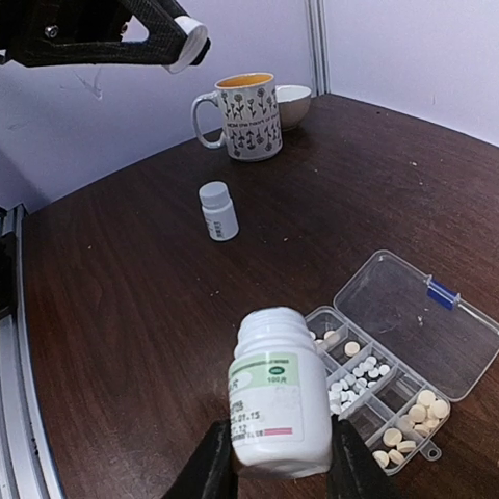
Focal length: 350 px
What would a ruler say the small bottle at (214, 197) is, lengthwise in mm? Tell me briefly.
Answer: Around 63 mm long.
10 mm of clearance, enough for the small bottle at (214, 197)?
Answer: No
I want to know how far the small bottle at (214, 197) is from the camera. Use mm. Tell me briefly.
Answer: About 344 mm.
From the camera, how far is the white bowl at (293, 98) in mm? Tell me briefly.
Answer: 588 mm, roughly.
